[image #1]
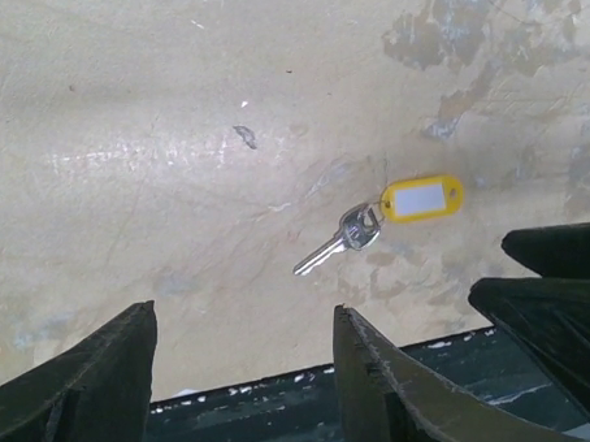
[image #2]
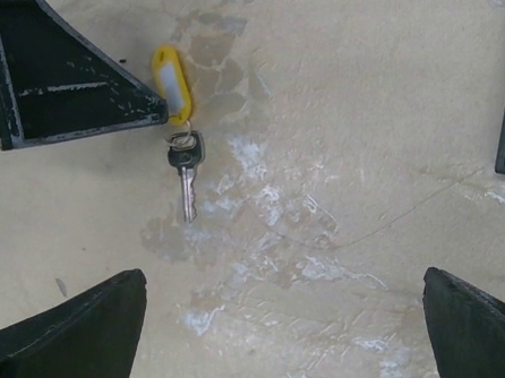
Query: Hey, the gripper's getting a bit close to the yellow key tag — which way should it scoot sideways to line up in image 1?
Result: right
